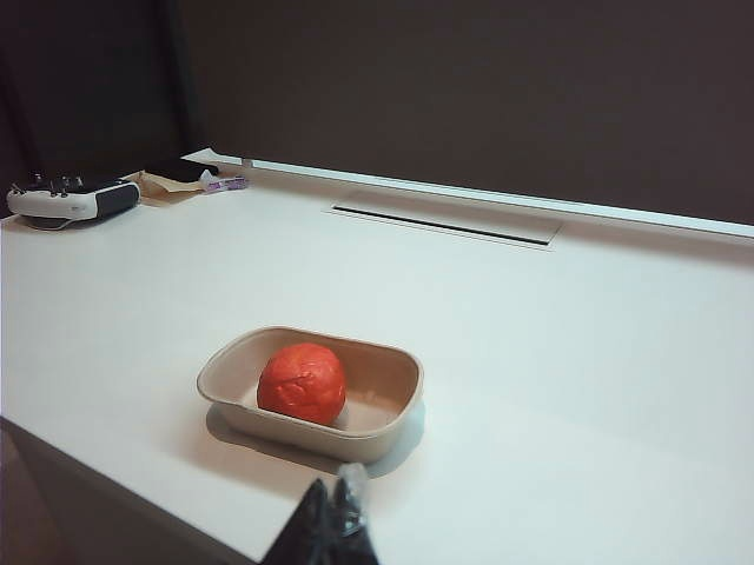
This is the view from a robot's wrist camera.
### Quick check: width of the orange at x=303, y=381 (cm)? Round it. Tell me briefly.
The physical width of the orange at x=303, y=381 comes out to 7 centimetres.

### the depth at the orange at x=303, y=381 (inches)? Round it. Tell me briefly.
From where the picture was taken, the orange at x=303, y=381 is about 16 inches away.

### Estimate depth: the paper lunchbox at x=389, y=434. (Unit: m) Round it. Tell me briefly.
In camera coordinates, the paper lunchbox at x=389, y=434 has a depth of 0.40 metres.

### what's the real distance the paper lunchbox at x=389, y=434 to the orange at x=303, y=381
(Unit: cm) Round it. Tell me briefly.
As the crow flies, the paper lunchbox at x=389, y=434 to the orange at x=303, y=381 is 8 centimetres.

